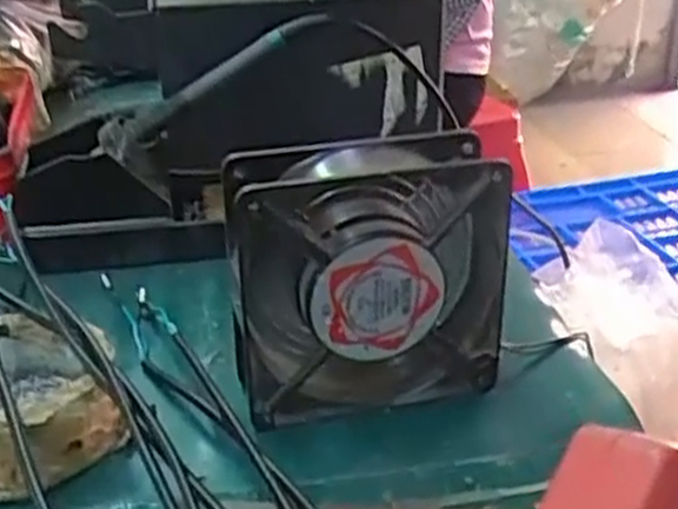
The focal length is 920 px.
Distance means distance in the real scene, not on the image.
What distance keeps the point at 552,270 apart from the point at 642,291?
96 mm

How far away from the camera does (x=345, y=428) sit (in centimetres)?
42.0

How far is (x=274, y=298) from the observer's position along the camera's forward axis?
0.417 meters

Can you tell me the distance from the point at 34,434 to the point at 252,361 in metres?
0.094

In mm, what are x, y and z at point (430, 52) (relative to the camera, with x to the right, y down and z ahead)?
(63, -139, 636)

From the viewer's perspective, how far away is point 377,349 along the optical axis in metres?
0.415

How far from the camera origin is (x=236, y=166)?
399 millimetres

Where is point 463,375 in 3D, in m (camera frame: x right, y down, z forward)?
(0.059, 0.057, 0.438)

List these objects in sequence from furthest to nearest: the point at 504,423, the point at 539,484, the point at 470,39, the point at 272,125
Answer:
the point at 470,39 > the point at 272,125 > the point at 504,423 > the point at 539,484

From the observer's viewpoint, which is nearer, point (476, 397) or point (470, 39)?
point (476, 397)

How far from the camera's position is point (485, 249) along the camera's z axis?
1.371 ft

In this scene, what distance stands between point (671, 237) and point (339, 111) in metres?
0.871

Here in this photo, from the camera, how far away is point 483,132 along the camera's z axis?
5.139 feet

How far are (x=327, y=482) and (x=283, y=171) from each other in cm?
13.5

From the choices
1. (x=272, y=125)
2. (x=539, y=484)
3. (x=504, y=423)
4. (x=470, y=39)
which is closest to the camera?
(x=539, y=484)

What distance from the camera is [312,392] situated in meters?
0.425

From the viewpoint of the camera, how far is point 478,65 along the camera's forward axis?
5.108ft

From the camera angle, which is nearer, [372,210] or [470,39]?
[372,210]

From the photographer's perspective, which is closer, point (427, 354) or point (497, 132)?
point (427, 354)

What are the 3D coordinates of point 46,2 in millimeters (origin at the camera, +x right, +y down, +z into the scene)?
(-234, -201, 742)

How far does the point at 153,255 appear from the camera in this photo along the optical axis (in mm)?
548

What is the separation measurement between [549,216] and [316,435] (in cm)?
100.9

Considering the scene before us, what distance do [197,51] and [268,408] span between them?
27.3 cm
